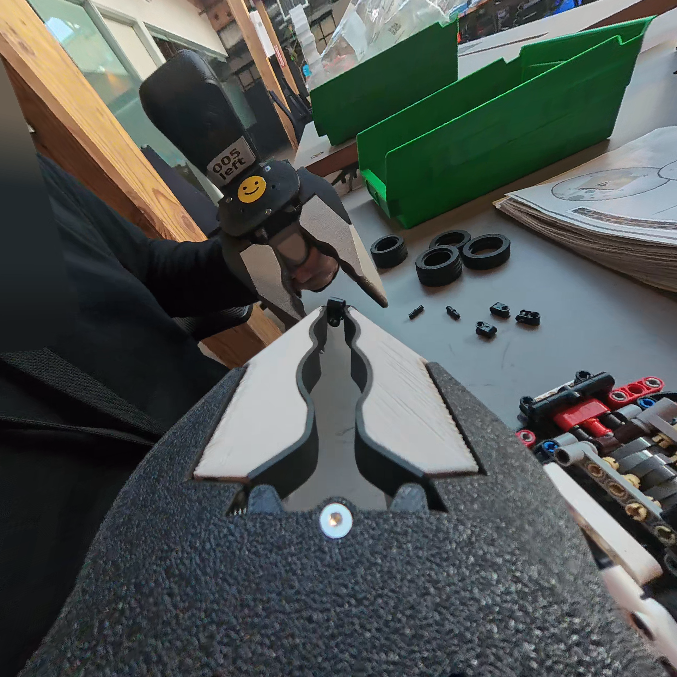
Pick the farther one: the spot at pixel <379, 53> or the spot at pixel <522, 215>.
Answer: The spot at pixel <379, 53>
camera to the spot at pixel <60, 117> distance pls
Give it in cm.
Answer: 56.0 cm
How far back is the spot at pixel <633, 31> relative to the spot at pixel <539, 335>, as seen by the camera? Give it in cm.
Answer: 8.8 cm
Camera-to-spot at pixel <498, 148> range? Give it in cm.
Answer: 33.8 cm
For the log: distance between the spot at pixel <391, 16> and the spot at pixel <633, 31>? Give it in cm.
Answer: 36.2 cm
